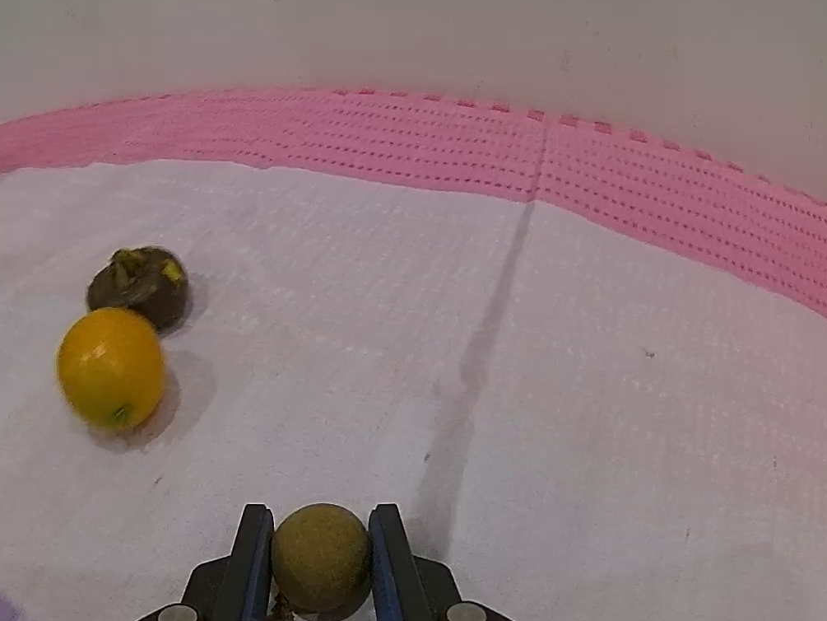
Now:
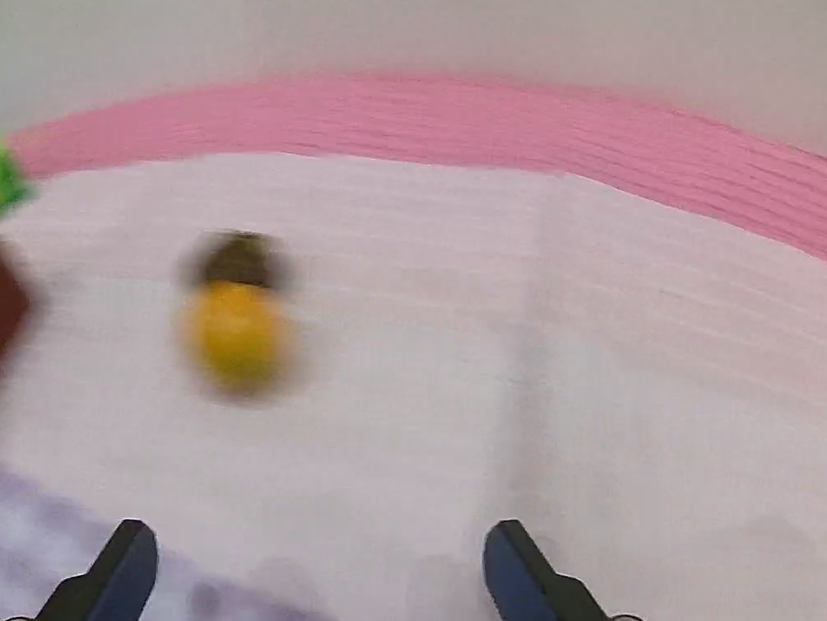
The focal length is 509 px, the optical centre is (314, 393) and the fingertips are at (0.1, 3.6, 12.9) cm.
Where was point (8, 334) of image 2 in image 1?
out of view
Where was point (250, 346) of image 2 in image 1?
[112, 381]
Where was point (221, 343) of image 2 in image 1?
[84, 374]
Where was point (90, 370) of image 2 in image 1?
out of view
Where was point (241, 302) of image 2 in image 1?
[113, 328]
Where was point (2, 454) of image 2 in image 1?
out of view
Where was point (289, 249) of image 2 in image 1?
[204, 269]
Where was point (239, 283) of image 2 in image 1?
[116, 308]
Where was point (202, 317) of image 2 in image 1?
[70, 344]
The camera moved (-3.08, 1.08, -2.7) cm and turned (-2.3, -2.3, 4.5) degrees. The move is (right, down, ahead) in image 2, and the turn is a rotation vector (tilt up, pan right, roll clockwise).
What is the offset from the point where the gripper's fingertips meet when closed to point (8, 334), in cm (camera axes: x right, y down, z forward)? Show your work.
Same point in image 1: out of view, so can't triangulate
Depth ~ 23.3 cm
Right of the camera ~ -16.2 cm
Down from the camera ~ -3.1 cm
From the fingertips = (right, down, depth) - fingertips = (-16.2, -3.1, 23.3) - (0.1, 3.6, 12.9) = (-16.3, -6.7, 10.4) cm
Between the fingers? no
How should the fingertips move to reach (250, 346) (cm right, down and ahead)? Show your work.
Same point in image 1: (112, 381)
Lens distortion: small
Without the rotation = (112, 381) rotated by (2.3, 2.3, -4.5) degrees = (134, 376)
Shift in x = 134 - 250 = -116 px
Pixels from centre = 134 - 314 = -180 px
Depth = (focal length * move right - pixels from centre * move ahead) / shift = (509 * (-3.08) - (-180) * (-2.7)) / (-116) = (-1567.72 - 486) / (-116) = -2053.72 / (-116) = 17.7 cm
Right of the camera = (x - centre x) * depth / focal length = (250 - 314) * 17.7 / 509 = -2.2 cm
Down from the camera = (y - centre y) * depth / focal length = (346 - 393) * 17.7 / 509 = -1.6 cm
From the fingertips = (right, down, depth) - fingertips = (-2.2, -1.6, 17.7) - (0.1, 3.6, 12.9) = (-2.3, -5.2, 4.8) cm
Between the fingers? no
